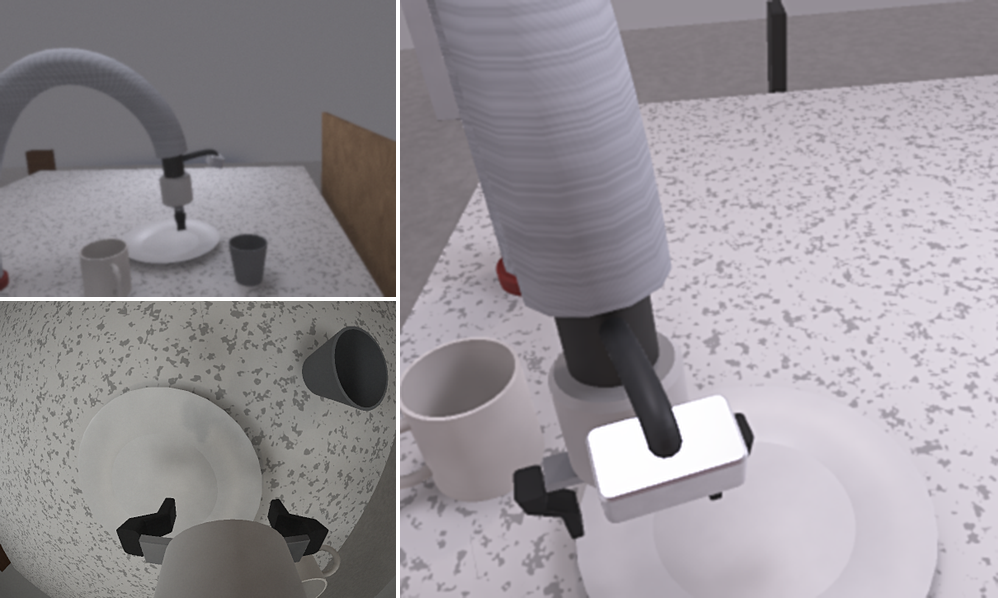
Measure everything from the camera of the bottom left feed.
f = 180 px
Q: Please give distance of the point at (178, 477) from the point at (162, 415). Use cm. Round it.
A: 8 centimeters.
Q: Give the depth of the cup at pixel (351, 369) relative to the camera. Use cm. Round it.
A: 14 centimeters.
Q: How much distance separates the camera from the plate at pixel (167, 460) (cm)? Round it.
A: 22 centimeters.
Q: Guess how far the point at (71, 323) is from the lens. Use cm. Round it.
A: 18 centimeters.
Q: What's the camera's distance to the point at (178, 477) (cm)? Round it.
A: 22 centimeters.
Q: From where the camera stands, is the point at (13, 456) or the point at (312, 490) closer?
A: The point at (312, 490).
